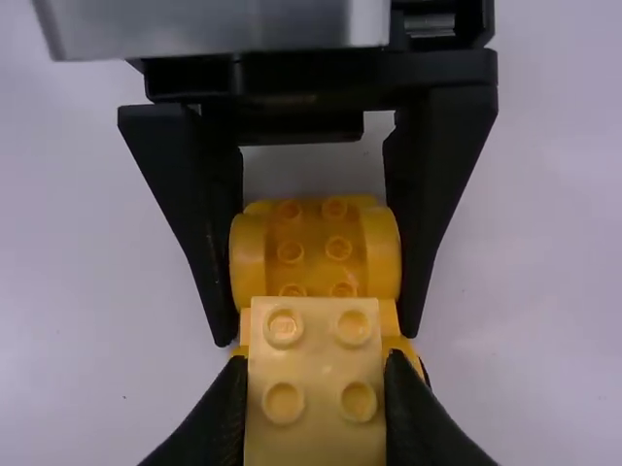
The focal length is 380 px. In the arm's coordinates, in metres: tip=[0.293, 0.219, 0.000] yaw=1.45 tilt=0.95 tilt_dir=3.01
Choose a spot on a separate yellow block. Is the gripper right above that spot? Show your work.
Separate yellow block: pixel (316, 387)
Going straight down, the gripper lands at: (314, 377)
Gap right in the picture ~ 0.000 m
Gap up in the picture ~ -0.004 m
Picture right, in the arm's axes = (cos(yaw), sin(yaw)) = (cos(1.45), sin(1.45)) = (0.121, 0.993)
Picture up, in the arm's axes = (-sin(yaw), cos(yaw)) = (-0.993, 0.121)
Move = gap right * picture right + gap up * picture up = 0.000 * (0.121, 0.993) + (-0.004) * (-0.993, 0.121) = (0.004, 0.000) m
Goal = tip + move = (0.293, 0.219) + (0.004, 0.000) = (0.297, 0.219) m
Distance to move = sqrt(0.004**2 + 0.000**2) = 0.004 m
Lined up (within 0.02 m)? 0.004 < 0.02, so yes
